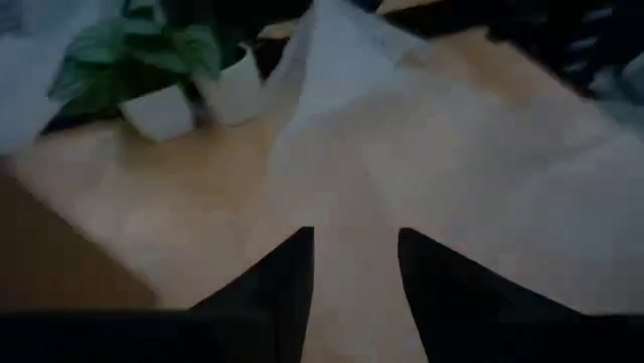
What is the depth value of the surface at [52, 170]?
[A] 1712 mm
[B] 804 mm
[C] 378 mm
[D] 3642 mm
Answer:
C
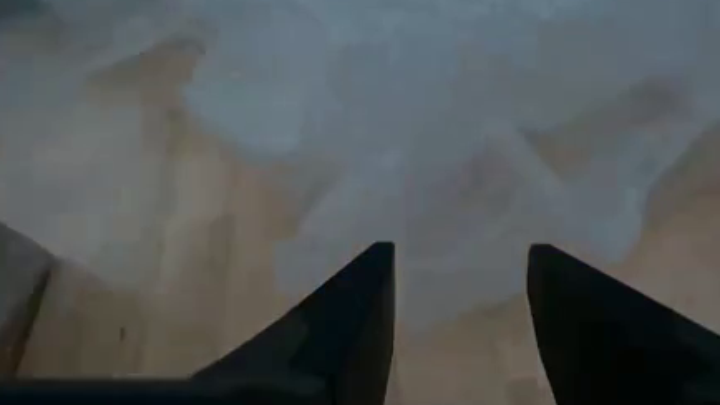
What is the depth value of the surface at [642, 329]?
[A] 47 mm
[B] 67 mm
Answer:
B
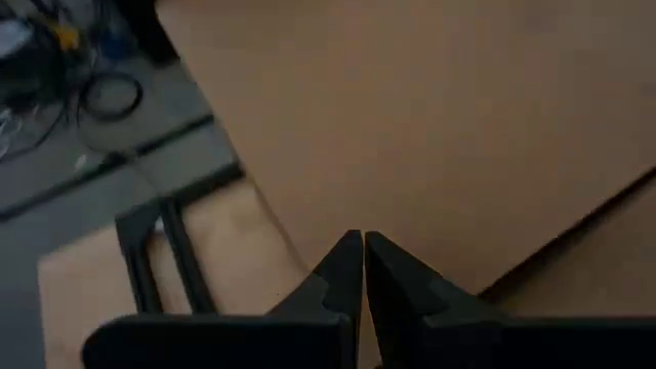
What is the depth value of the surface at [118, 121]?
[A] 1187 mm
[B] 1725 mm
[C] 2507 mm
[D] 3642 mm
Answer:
B
